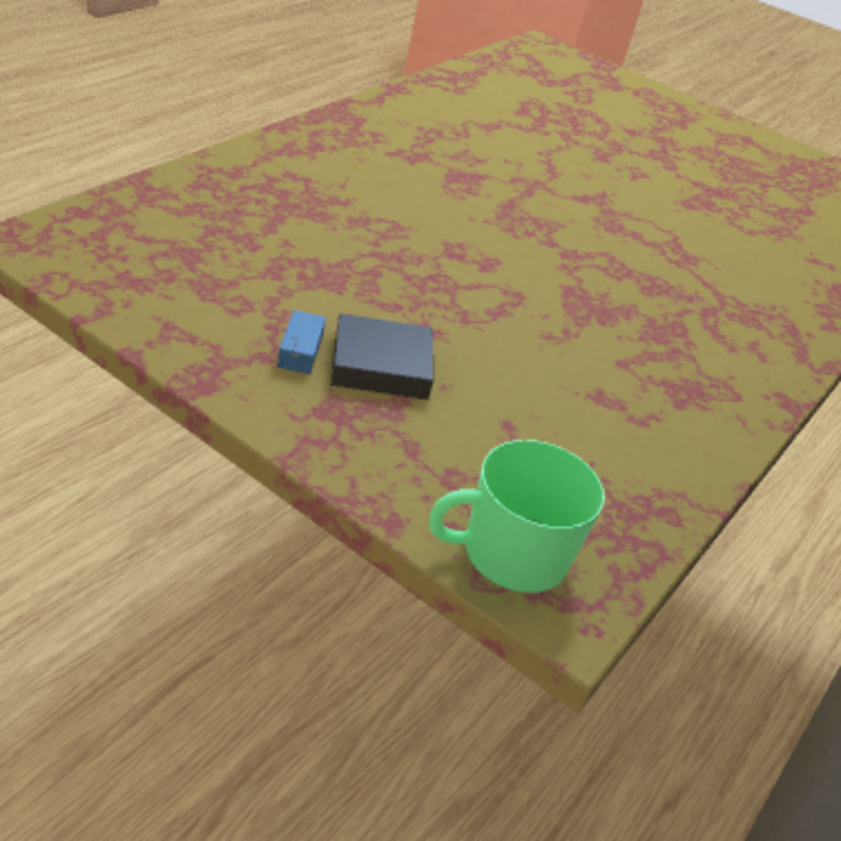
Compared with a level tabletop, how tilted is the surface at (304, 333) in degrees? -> 1
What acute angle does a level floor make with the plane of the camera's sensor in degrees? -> 51
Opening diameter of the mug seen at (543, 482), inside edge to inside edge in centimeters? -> 8.7
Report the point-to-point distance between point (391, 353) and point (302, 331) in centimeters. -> 8.2
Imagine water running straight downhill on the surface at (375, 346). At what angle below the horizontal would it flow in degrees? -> 0
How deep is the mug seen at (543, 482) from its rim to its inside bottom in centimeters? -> 7.1
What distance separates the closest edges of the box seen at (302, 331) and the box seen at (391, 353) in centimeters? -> 1.1
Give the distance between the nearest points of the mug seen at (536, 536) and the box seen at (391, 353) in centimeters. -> 13.5
